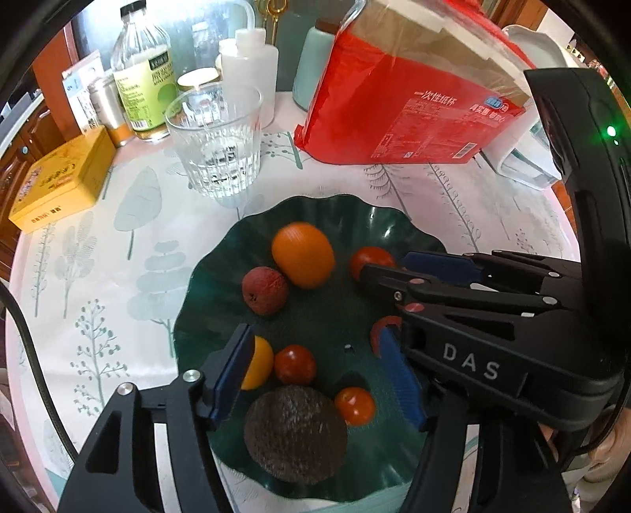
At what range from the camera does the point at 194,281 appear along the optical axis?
0.505 ft

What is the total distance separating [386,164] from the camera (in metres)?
0.265

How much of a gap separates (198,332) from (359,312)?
120mm

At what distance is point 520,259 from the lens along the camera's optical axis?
0.108m

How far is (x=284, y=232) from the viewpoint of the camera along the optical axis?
0.531 feet

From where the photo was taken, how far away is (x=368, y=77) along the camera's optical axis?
0.135 metres

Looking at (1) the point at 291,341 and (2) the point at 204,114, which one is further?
(2) the point at 204,114

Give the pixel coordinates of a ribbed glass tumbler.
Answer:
(217, 146)

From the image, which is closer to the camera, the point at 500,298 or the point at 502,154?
the point at 500,298

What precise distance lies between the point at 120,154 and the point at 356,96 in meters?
0.300

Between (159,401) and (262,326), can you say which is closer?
(159,401)

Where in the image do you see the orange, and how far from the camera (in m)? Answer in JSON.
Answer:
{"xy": [304, 255], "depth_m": 0.157}

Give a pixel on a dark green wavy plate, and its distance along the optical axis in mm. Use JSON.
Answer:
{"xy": [394, 221], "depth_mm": 202}

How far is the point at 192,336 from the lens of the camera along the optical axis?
14.4cm

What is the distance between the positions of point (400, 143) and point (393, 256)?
0.419 ft

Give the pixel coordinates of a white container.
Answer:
(529, 166)

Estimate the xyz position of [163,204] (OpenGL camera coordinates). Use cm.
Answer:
(-14.9, 6.2, -20.1)

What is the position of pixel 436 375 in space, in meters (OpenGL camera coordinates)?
(0.043, -0.038, -0.071)

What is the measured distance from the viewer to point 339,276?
0.194 metres

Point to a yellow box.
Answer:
(59, 186)

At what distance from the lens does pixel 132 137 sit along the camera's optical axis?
0.226 metres

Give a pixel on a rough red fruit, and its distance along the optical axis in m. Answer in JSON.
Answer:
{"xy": [264, 290], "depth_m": 0.155}

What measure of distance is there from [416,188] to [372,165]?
5.9 centimetres
